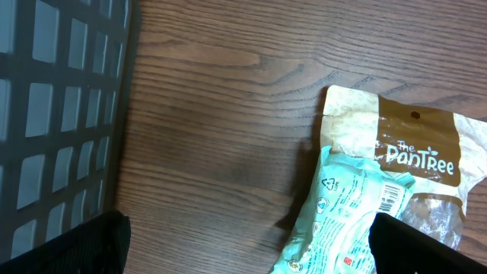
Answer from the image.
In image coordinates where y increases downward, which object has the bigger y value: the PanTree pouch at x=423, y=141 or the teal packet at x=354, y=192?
the teal packet
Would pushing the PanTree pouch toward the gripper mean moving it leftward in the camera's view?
yes
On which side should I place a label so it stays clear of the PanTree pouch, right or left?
left
